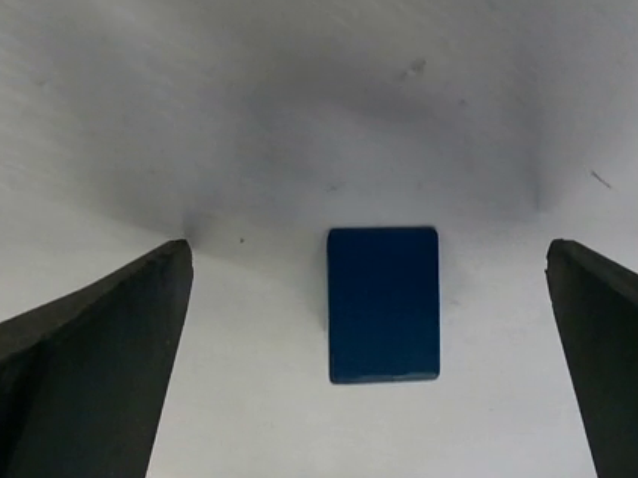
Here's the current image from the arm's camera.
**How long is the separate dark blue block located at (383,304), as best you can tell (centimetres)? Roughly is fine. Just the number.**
4

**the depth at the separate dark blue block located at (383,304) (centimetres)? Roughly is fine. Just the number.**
16

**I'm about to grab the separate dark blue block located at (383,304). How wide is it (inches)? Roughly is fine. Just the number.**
1

